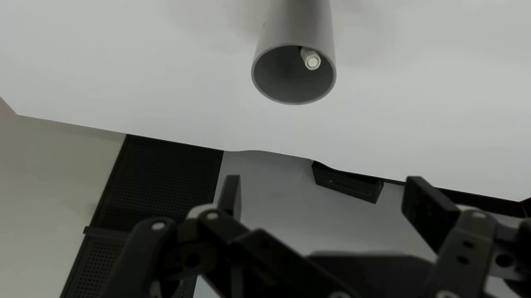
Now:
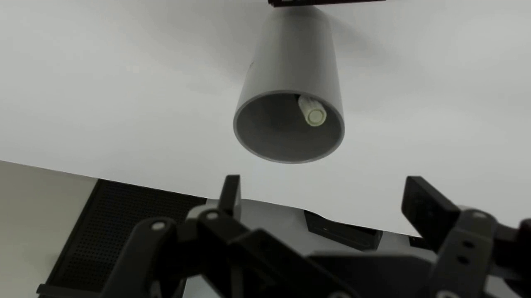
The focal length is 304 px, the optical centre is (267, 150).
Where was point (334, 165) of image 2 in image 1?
[336, 115]
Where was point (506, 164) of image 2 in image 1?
[486, 109]
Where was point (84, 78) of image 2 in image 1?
[121, 41]
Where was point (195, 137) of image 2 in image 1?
[214, 93]
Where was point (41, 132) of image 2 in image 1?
[83, 91]
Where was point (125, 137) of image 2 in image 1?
[154, 94]
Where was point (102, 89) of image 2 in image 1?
[136, 51]
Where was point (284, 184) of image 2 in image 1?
[292, 135]
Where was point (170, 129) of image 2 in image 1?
[193, 86]
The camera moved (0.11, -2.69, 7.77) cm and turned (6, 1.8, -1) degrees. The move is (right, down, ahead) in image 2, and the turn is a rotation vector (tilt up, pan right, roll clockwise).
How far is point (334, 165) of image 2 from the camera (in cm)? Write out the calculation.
In image 1: (336, 115)
Lens distortion: small
Without the rotation = (336, 115) rotated by (-6, -1.8, 1) degrees = (326, 148)
Disparity in y = 148 − 165 = -17 px
Pixels from centre = 148 − 150 = -2 px
Depth = (focal length × move down − pixels from centre × move ahead) / disparity = (304 × (-2.69) − (-2) × 7.77) / (-17) = (-817.76 − (-15.54)) / (-17) = -802.22 / (-17) = 47.2 cm
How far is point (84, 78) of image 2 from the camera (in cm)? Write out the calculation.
In image 1: (121, 41)
Lens distortion: small
Without the rotation = (121, 41) rotated by (-6, -1.8, 1) degrees = (116, 72)
Disparity in x = 116 − 84 = 32 px
Pixels from centre = 116 − 267 = -151 px
Depth = (focal length × move right − pixels from centre × move ahead) / disparity = (304 × 0.11 − (-151) × 7.77) / 32 = (33.44 − (-1173.27)) / 32 = 1206.71 / 32 = 37.7 cm
